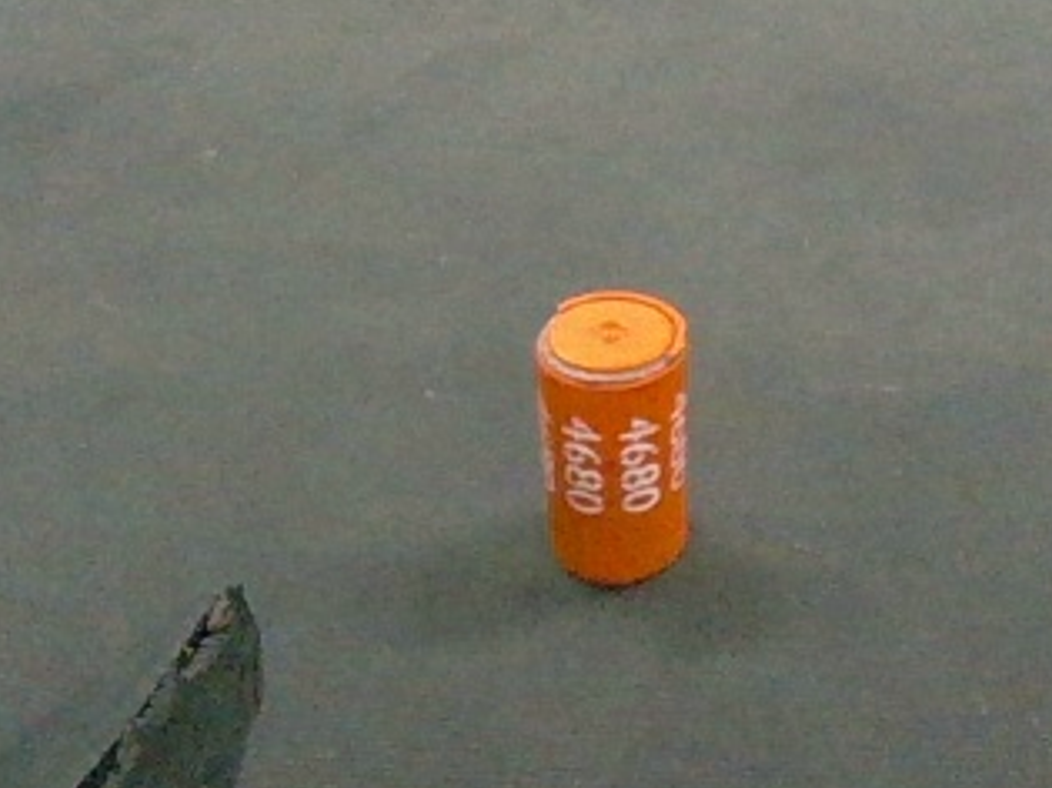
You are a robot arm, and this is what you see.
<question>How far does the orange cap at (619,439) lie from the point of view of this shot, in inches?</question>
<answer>It's roughly 15 inches from the lens.</answer>
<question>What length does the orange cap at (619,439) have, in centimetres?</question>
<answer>close to 9 centimetres</answer>
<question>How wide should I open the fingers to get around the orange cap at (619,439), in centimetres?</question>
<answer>About 4 centimetres.</answer>
